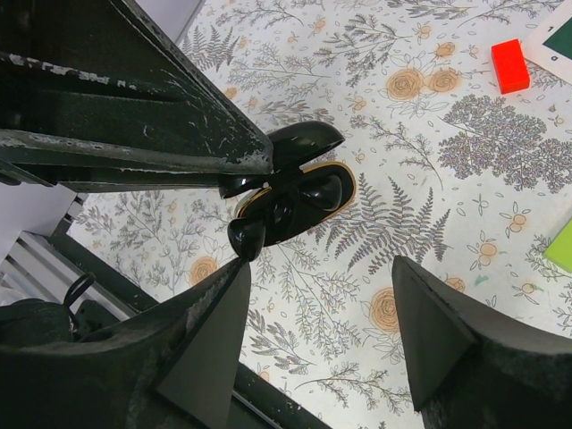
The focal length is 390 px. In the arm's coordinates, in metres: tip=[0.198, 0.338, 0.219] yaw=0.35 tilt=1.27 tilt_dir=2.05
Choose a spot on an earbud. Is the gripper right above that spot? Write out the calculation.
Earbud: pixel (320, 192)
Going straight down, the gripper lands at: (418, 323)
Offset right in the picture ≈ 0.001 m
Offset up in the picture ≈ 0.030 m
Picture right, in the arm's axes = (cos(yaw), sin(yaw)) = (cos(0.35), sin(0.35)) = (0.939, 0.343)
Picture up, in the arm's axes = (-sin(yaw), cos(yaw)) = (-0.343, 0.939)
Move = offset right · picture right + offset up · picture up = 0.001 · (0.939, 0.343) + 0.030 · (-0.343, 0.939) = (-0.009, 0.029) m
New position = tip + move = (0.198, 0.338) + (-0.009, 0.029) = (0.189, 0.367) m
Length of the move = √((-0.009)² + 0.029²) = 0.030 m
Lined up (within 0.02 m)? 0.030 ≥ 0.02, so no
